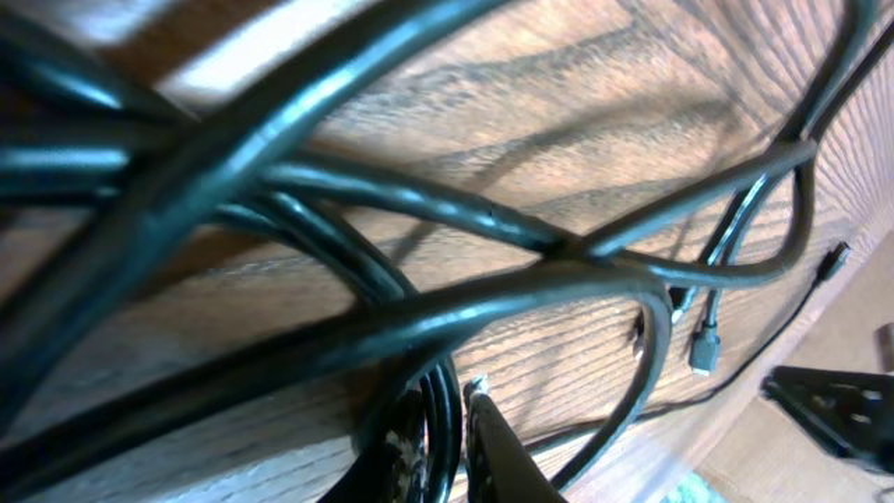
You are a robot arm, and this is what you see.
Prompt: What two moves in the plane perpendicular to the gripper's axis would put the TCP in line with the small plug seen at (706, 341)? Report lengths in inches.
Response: right: 5.3, down: 2.9

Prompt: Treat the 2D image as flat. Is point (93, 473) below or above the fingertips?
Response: below

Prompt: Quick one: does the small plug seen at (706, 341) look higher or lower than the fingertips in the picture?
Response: higher

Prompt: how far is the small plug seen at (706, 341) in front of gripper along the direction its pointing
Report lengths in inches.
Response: 4.8

